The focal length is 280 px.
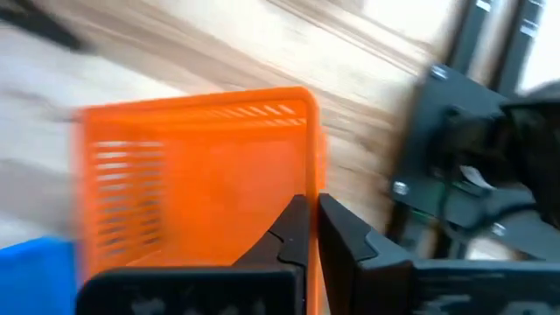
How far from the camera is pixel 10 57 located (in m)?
0.205

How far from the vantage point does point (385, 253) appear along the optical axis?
6.3 cm

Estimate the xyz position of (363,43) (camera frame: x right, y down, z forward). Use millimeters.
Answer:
(69, -103, 257)

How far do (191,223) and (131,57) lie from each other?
13.9 centimetres

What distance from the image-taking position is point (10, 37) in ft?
0.674

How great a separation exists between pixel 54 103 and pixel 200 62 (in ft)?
0.363

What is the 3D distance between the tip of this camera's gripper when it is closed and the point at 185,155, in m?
0.107

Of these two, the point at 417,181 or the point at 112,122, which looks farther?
the point at 417,181

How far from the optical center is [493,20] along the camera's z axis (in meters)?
0.276

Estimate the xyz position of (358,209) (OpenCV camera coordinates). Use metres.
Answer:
(0.063, 0.046, 0.251)

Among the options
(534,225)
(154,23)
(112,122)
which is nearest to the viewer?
(112,122)

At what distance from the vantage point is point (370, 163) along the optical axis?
0.255 metres

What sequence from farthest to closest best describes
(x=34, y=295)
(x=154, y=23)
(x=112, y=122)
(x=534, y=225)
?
(x=534, y=225) → (x=154, y=23) → (x=34, y=295) → (x=112, y=122)

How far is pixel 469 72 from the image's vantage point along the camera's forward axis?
0.865ft

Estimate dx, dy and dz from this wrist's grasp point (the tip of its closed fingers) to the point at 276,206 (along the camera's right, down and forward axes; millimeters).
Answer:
(-17, 11, 64)

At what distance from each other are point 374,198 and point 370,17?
0.164 m

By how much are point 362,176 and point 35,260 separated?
0.802 feet

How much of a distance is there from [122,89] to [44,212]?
10.5 centimetres

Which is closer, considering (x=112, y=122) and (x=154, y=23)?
(x=112, y=122)

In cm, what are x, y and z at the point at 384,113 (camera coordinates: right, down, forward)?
(8.9, -4.0, 25.9)

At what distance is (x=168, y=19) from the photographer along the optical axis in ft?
0.742

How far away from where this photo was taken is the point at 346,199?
0.250 metres

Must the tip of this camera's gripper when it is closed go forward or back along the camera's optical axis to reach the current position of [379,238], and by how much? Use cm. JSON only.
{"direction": "back", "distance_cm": 3.8}

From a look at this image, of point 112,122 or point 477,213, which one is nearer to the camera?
point 112,122

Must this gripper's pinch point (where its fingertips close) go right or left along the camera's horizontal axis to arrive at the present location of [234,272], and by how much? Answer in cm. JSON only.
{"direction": "left", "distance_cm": 1.7}

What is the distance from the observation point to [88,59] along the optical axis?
0.704 ft

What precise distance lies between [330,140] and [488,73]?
0.563ft
